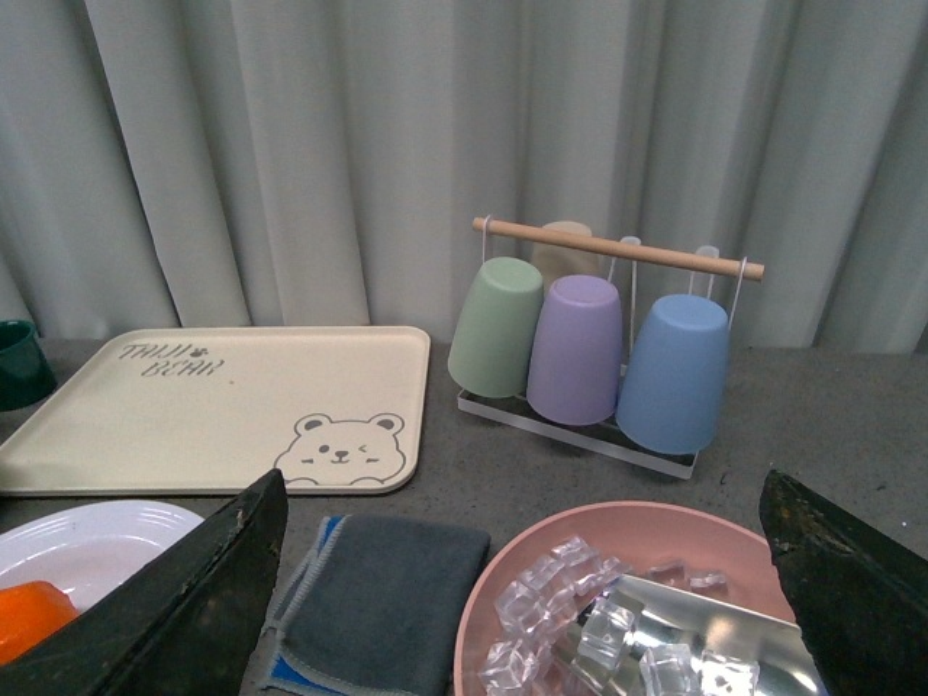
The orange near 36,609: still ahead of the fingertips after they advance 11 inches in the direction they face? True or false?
False
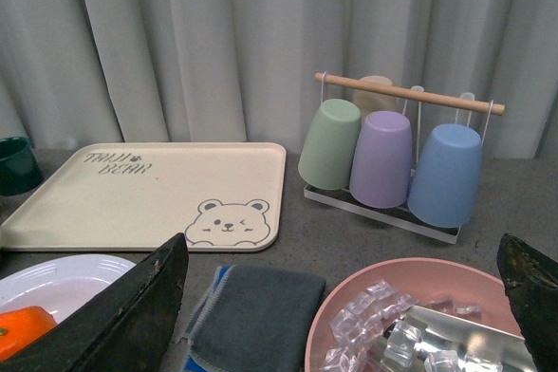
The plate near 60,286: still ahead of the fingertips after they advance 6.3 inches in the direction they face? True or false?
True
